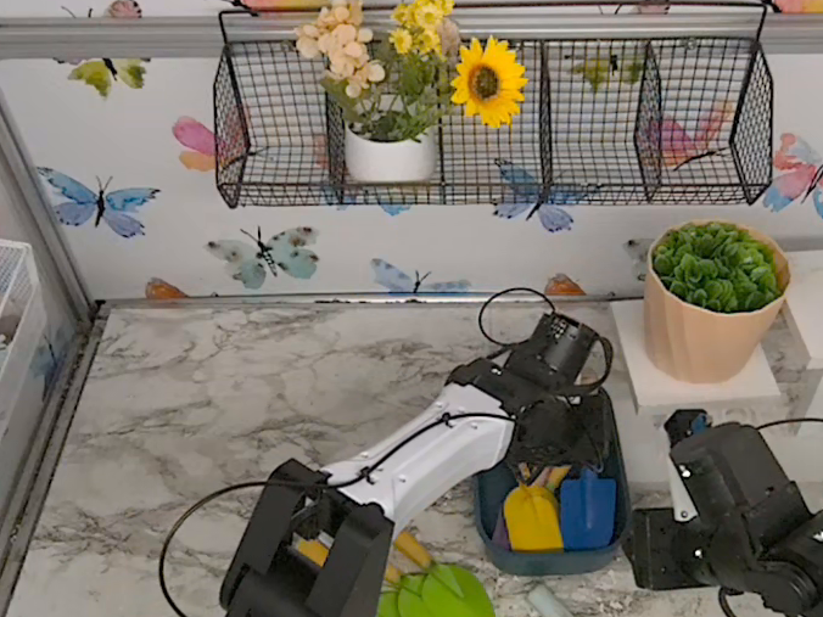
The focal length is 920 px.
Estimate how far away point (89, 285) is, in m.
1.235
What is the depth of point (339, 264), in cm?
124.1
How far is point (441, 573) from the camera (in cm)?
96.0
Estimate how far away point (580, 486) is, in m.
0.997
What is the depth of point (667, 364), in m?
0.924
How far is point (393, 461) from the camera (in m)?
0.652
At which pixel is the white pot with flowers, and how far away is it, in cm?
(407, 68), 88.3 cm
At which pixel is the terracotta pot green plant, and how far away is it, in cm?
(716, 289), 85.2 cm
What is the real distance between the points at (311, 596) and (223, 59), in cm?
59.3
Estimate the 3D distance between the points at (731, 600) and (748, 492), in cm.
37.2
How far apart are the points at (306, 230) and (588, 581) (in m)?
0.574
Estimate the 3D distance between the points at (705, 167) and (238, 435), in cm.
65.4
